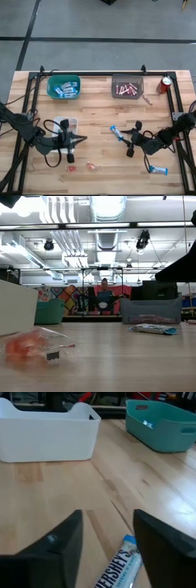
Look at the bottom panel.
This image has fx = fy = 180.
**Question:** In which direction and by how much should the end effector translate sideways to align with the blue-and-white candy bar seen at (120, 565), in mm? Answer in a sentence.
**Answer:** The lateral shift required before the jaws line up with the blue-and-white candy bar seen at (120, 565) is 13 mm right.

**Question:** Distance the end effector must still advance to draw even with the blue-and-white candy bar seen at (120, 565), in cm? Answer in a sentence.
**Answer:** The forward distance from the fingertips along the gripper's pointing direction to the blue-and-white candy bar seen at (120, 565) is 4.1 cm.

